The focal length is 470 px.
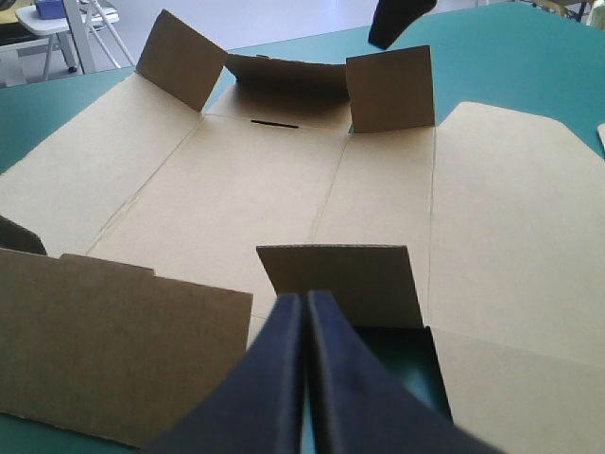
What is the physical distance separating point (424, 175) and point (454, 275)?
13.9 centimetres

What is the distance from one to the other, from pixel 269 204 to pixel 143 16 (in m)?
3.263

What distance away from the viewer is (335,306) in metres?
0.104

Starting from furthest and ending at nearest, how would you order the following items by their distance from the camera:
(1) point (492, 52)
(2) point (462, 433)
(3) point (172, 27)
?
(1) point (492, 52)
(3) point (172, 27)
(2) point (462, 433)

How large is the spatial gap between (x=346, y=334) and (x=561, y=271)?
13.56 inches

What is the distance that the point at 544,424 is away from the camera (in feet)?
0.918

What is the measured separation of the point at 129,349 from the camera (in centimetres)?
26.4

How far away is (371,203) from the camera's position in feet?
1.466

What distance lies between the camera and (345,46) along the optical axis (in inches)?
30.33

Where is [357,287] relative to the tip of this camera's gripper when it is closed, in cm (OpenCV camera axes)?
(3.4, 1.9, 16.2)

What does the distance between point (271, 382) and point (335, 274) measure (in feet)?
0.652

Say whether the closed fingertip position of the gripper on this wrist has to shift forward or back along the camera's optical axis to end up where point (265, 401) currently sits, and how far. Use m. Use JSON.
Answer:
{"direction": "back", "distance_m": 0.049}

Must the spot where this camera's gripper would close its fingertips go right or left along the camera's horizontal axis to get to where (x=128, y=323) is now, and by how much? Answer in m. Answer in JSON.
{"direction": "left", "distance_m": 0.097}

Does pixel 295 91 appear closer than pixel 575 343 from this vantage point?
No

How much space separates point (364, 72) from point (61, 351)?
1.269 feet

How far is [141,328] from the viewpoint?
262 millimetres

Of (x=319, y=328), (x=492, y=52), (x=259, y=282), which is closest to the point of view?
(x=319, y=328)

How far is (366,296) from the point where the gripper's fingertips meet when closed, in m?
0.178

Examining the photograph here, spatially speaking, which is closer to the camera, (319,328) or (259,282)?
(319,328)

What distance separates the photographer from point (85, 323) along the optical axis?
268 mm

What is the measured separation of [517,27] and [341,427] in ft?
3.025

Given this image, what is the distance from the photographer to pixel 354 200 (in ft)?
1.481

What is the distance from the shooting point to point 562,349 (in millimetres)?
319

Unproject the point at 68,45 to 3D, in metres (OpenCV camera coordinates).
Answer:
(-1.319, -0.906, 2.709)

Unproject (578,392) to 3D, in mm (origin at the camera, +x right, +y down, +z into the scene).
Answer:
(175, 118, 295)

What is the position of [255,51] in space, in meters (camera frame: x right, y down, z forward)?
(-0.070, -0.247, 0.761)

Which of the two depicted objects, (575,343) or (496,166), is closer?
(575,343)
